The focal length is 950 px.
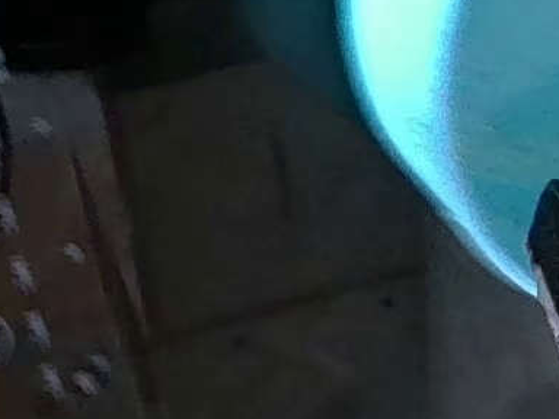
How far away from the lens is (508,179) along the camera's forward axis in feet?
0.693

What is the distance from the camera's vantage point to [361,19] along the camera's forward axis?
0.187 metres

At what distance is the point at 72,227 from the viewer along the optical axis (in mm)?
199

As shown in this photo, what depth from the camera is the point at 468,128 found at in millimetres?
213

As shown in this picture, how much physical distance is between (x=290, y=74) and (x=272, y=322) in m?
0.062

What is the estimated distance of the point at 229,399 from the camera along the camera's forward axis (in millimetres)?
236

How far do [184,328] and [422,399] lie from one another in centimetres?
7.3

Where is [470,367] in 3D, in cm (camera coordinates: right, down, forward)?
(4.8, 4.1, 25.7)

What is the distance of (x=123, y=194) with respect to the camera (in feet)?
0.653

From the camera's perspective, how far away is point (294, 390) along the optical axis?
24.1cm

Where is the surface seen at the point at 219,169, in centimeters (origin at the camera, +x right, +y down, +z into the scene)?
(-1.4, -0.8, 20.4)

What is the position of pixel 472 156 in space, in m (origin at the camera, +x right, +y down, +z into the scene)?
(0.040, -0.011, 0.213)

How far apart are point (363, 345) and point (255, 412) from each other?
0.031 meters

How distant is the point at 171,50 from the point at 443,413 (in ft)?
0.427

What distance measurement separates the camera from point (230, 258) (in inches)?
8.51

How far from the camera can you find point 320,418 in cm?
24.8
